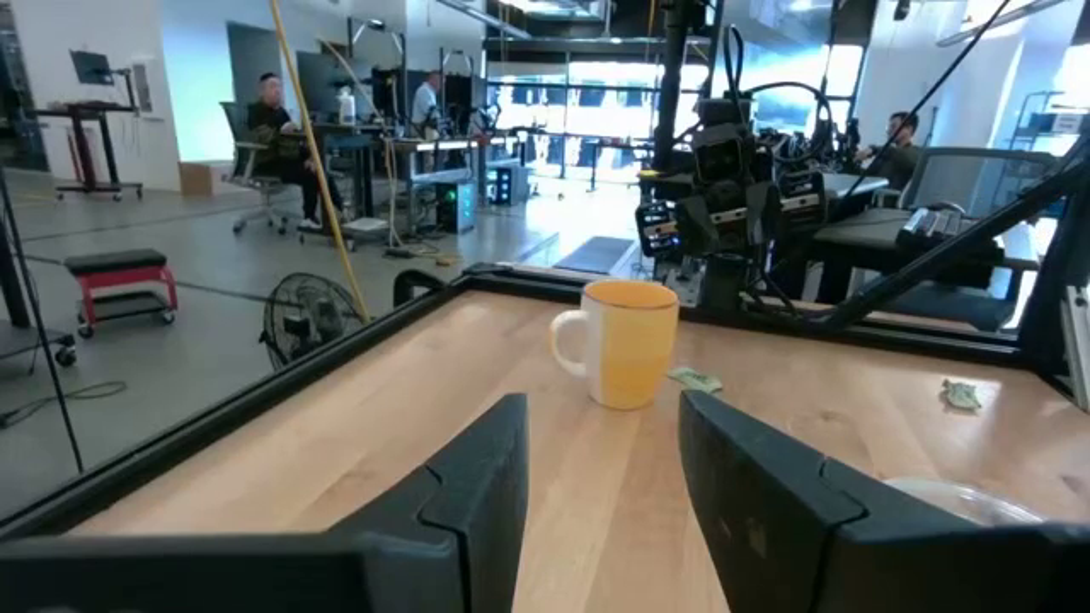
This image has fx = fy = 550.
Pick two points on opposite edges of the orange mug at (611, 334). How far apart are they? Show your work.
Real size: about 11.8 cm
Edges: (601, 402), (621, 279)
Size in pixels = sqrt((621 - 601)^2 + (402 - 279)^2) = 125 px
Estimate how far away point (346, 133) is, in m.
4.374
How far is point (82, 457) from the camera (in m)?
1.848
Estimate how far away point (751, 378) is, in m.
0.579
